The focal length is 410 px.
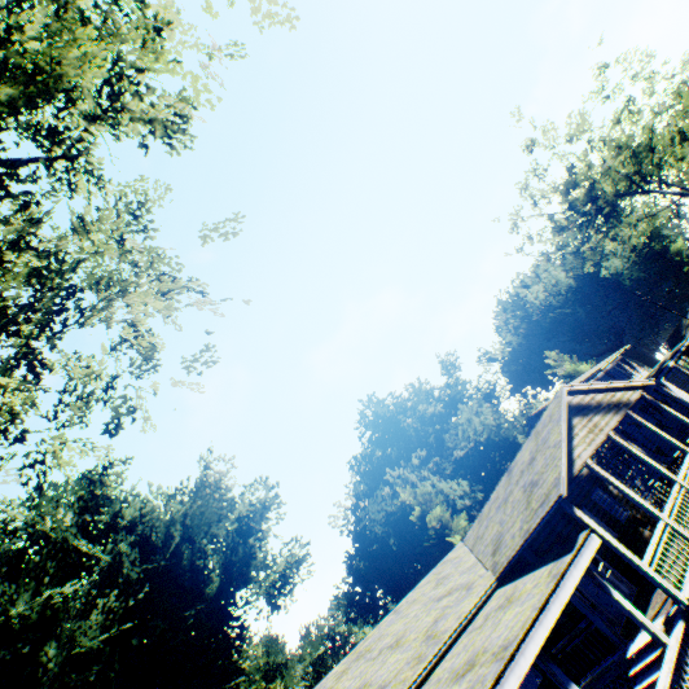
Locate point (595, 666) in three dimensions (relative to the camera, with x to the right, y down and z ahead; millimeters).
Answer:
(7782, 9888, 13089)

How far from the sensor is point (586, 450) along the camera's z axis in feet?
46.7

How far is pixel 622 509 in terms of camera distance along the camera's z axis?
19.5 meters

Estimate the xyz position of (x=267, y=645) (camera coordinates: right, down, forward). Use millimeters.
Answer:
(-10592, 42423, 62294)

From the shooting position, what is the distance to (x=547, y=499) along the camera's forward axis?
1218 cm

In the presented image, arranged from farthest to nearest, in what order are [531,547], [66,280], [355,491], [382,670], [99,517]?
[355,491], [99,517], [531,547], [382,670], [66,280]

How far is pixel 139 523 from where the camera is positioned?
35.2m

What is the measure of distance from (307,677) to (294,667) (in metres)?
2.35

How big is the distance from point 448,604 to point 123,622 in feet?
93.8

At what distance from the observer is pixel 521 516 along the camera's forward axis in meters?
13.9

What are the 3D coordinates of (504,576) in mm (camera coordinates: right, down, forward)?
(5697, 8152, 14905)

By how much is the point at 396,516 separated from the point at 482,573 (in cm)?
3227

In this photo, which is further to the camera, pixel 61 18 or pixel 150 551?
pixel 150 551

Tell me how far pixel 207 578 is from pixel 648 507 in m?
37.9

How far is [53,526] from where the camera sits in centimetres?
3307

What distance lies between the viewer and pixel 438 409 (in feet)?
188

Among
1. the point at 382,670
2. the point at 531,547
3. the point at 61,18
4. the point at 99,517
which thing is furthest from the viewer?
the point at 99,517

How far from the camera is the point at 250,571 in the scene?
1618 inches

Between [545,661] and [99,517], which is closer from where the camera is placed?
[545,661]

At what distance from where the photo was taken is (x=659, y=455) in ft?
91.2

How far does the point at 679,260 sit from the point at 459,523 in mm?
67972

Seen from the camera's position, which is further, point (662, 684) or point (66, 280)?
point (662, 684)

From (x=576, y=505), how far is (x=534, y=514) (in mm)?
8162
